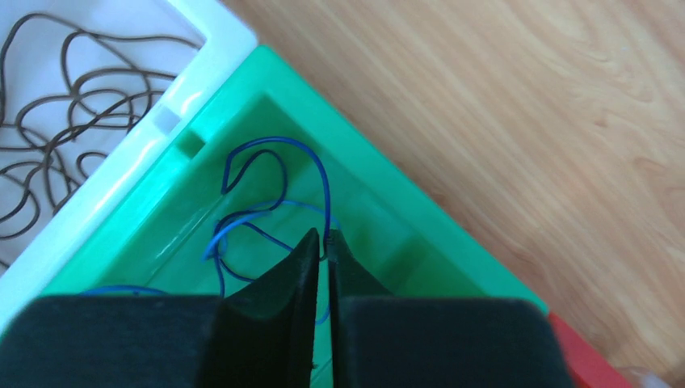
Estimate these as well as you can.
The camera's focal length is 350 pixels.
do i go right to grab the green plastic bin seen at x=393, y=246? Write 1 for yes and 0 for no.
1
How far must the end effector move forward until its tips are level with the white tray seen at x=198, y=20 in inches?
0.7 inches
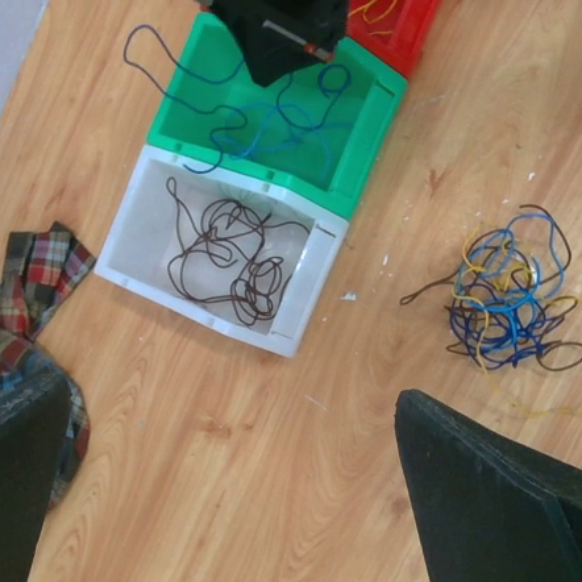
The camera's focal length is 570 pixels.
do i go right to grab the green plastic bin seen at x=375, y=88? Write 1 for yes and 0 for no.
1
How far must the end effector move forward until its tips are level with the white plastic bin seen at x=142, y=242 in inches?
12.1 inches
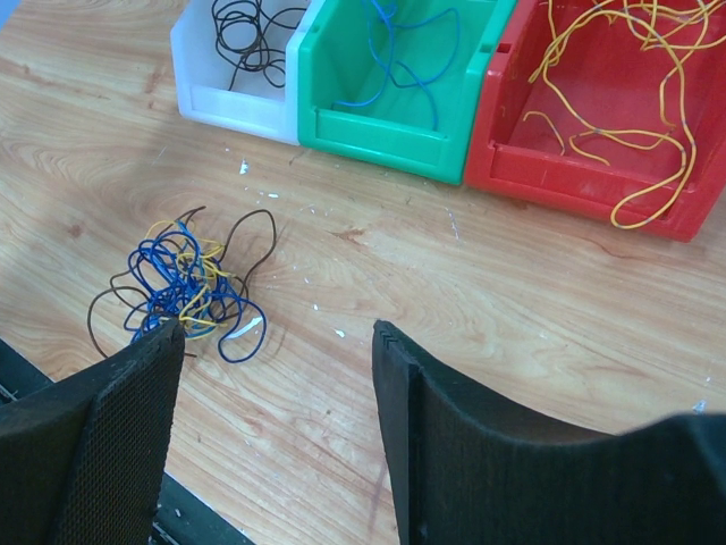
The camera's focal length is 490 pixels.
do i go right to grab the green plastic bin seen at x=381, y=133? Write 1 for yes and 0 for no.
1
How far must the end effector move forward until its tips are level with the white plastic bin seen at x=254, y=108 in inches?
9.8 inches
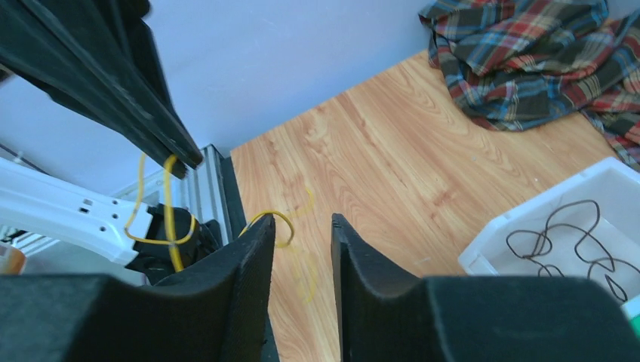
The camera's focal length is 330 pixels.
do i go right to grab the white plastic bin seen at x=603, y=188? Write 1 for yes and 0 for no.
1
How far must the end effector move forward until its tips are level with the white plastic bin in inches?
5.2 inches
